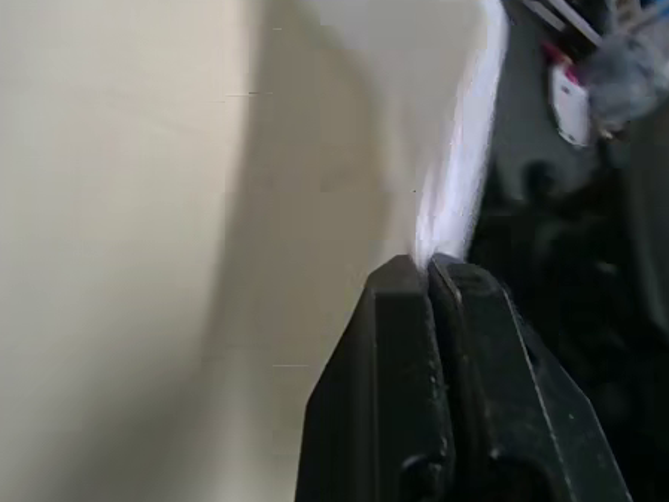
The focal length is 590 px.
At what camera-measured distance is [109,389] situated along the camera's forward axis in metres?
0.122

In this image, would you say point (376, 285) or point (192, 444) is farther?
point (192, 444)

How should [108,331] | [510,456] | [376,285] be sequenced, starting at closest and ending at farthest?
[510,456] → [376,285] → [108,331]

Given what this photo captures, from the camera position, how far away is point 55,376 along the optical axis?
0.118 metres

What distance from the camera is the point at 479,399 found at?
0.202ft

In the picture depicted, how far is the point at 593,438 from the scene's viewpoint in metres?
0.060

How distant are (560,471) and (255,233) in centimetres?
11.0

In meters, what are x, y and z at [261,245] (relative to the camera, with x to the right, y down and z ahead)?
(-0.019, -0.002, 0.154)

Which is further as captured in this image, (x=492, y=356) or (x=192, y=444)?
(x=192, y=444)

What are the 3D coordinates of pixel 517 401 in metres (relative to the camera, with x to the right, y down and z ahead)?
(0.019, 0.016, 0.062)

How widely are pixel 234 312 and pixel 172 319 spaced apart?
15mm

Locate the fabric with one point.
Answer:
(465,127)

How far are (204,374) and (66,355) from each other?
0.095 feet

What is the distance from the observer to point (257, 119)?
0.163 metres

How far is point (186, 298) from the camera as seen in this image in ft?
0.452

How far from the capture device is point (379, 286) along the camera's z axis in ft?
0.251

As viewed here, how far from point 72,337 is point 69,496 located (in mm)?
30

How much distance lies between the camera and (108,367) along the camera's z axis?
123mm
